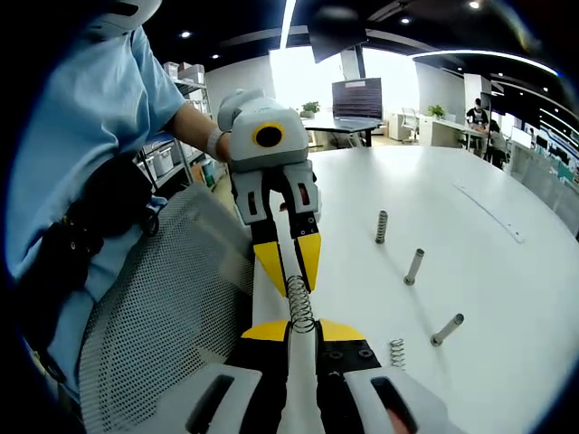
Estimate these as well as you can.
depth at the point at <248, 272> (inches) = 13
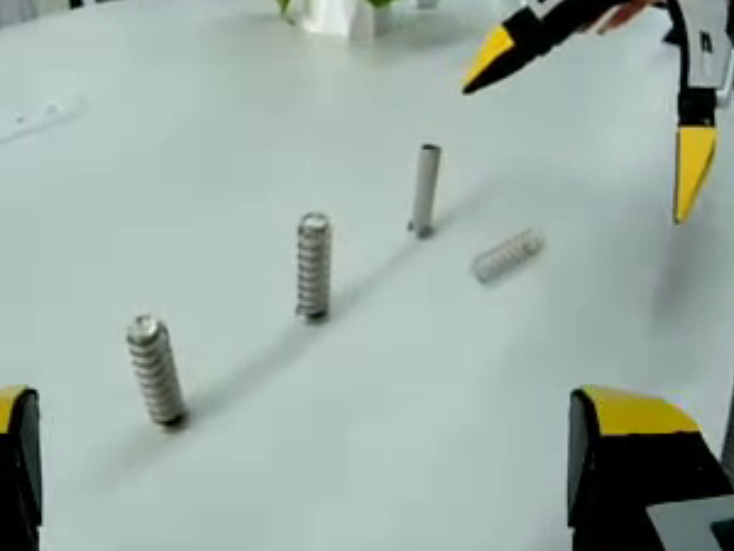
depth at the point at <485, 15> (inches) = 35
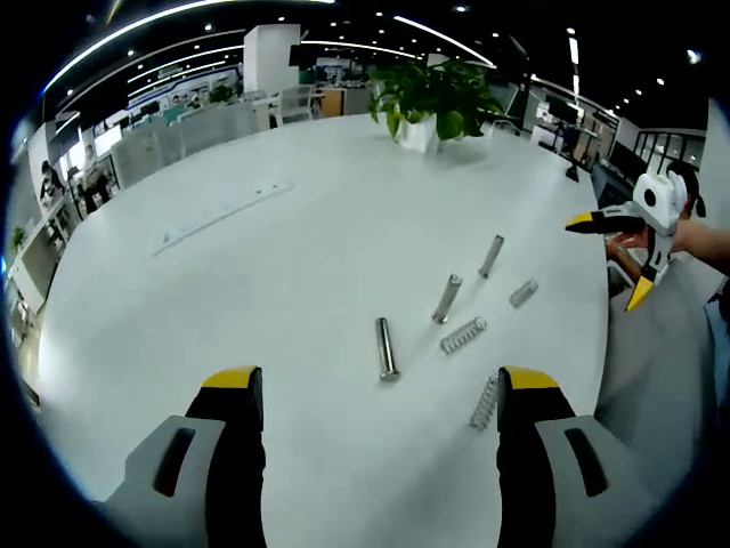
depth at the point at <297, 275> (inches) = 10
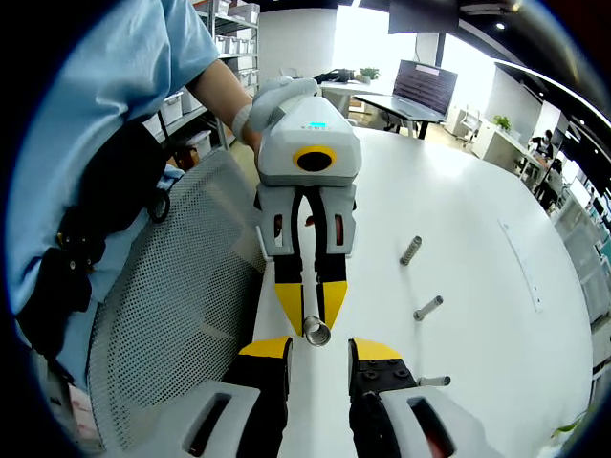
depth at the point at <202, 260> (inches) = 9
